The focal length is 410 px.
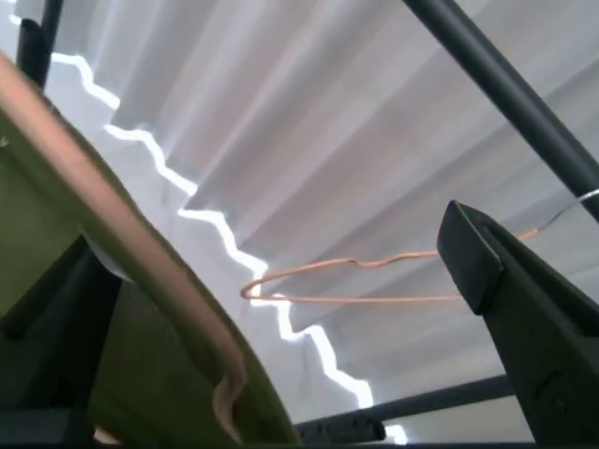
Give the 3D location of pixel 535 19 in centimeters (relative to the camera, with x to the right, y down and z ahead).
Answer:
(44.3, -38.7, 80.7)

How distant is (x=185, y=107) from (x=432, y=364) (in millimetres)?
1154

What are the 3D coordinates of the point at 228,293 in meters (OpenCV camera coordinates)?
(-0.244, 0.237, 1.376)

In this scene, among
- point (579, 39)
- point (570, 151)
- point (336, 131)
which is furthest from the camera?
point (336, 131)

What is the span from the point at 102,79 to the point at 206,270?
813mm

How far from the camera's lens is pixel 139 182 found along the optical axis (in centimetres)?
138.2

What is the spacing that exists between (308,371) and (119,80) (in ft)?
4.068

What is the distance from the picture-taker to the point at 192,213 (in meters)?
1.451

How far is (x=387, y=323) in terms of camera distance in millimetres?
1324

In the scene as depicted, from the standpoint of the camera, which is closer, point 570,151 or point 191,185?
point 570,151

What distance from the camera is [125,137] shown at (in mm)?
1437

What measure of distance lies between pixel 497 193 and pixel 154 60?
1.078 m

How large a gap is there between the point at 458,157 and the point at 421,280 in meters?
0.373

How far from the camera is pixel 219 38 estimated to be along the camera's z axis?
1.148 m

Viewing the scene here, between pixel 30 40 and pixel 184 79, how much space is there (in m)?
0.756

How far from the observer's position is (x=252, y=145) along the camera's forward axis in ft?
4.125

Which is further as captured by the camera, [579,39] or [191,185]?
[191,185]

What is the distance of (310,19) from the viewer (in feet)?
3.294

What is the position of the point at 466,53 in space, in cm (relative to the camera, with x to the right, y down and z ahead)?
(13.1, -13.7, 33.6)

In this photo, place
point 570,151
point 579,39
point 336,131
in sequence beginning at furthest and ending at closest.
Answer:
point 336,131 > point 579,39 > point 570,151

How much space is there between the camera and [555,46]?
0.812m

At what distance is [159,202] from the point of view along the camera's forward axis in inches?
54.72
